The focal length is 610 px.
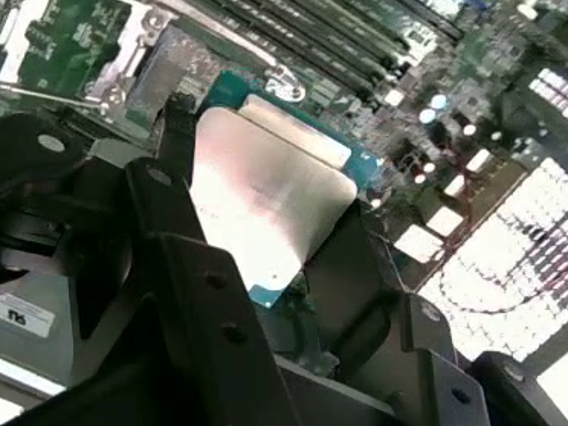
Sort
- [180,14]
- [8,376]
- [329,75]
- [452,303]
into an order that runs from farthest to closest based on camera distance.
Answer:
[452,303] > [329,75] > [180,14] > [8,376]

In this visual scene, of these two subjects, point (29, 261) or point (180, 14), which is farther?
point (180, 14)

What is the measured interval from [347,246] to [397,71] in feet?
0.648

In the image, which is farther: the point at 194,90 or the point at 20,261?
the point at 194,90

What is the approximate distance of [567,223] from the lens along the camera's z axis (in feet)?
1.318

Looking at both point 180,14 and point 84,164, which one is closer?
point 84,164

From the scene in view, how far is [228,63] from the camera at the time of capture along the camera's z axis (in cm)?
31.8

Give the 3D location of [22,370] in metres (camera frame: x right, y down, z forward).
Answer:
(-0.100, 0.060, 0.222)

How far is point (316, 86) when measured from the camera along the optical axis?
0.330 metres

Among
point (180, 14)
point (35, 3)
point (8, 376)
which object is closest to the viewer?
point (8, 376)

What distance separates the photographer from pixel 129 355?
0.285ft

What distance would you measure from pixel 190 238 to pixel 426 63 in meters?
0.265

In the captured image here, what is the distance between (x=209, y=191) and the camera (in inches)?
5.71

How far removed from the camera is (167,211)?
9.8 cm

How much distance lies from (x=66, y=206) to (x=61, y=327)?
0.599 feet

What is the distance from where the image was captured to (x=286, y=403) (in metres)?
0.071

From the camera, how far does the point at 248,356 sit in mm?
75

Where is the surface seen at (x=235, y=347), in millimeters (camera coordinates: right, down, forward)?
(-6, 17, 75)

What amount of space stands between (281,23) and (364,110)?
0.066 meters

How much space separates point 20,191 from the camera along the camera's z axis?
91 millimetres

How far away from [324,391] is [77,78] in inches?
10.86

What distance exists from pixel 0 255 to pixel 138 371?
3.7cm

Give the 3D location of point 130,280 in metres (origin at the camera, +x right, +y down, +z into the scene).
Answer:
(-0.024, 0.010, 0.091)
